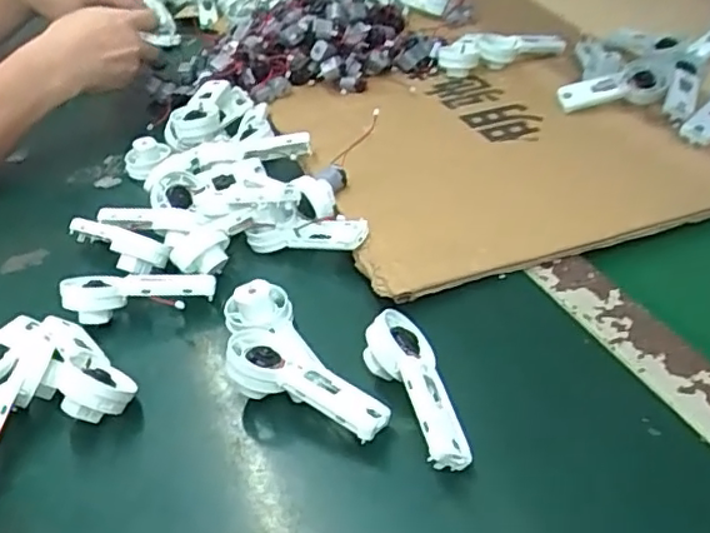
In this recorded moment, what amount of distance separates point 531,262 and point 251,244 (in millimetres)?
195

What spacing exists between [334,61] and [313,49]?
0.024 metres

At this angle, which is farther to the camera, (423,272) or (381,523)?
(423,272)

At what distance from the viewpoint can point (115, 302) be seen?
43.8 centimetres

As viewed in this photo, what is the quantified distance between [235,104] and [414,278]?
0.330m

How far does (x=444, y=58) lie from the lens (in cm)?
68.6

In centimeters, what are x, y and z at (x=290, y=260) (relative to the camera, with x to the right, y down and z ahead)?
(-4.6, -0.4, 49.5)

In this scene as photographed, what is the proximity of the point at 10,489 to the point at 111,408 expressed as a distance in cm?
6.4

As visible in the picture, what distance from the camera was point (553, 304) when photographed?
42.0cm

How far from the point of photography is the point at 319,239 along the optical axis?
479 millimetres

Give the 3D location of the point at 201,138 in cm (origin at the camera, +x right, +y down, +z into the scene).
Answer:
(-13.2, -11.0, 59.9)

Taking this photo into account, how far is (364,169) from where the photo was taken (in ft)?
1.810

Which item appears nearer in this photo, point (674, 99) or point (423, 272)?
point (423, 272)

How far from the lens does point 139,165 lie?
0.610 meters

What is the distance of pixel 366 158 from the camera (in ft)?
1.846

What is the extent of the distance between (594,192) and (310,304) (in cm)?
21.3

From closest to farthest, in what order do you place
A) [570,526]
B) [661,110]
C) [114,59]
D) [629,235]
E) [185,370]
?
[570,526] → [185,370] → [629,235] → [661,110] → [114,59]

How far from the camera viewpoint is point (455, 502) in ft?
1.067

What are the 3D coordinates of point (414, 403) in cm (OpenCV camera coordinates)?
(2.9, 6.6, 33.8)

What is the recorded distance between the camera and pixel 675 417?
34.3 centimetres

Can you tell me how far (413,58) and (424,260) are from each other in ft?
1.075

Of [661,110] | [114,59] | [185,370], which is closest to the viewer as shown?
[185,370]

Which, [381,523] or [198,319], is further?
[198,319]
